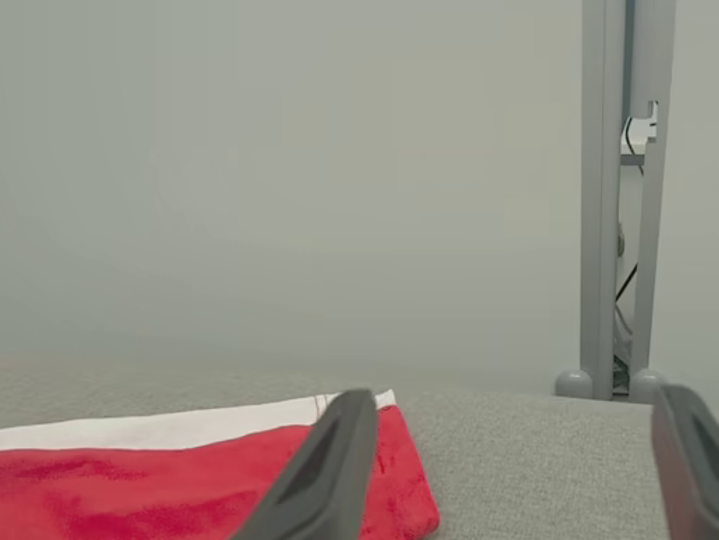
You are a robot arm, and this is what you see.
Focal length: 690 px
Euclidean the surface at (303, 408)–the surface at (234, 18) (centimetres)	43.8
line length the surface at (477, 269) to the surface at (416, 380) (centimetres)	15.0
the surface at (303, 408) vs the surface at (416, 380) farther	surface at (416, 380)
the surface at (477, 269) camera depth (centimetres)	68.9
farther object (the surface at (491, 366) | the surface at (607, 71))	surface at (491, 366)
straight-line distance the surface at (607, 71) to the surface at (491, 366) (centimetres)	31.5
distance camera to the surface at (234, 18) (centimetres)	70.1
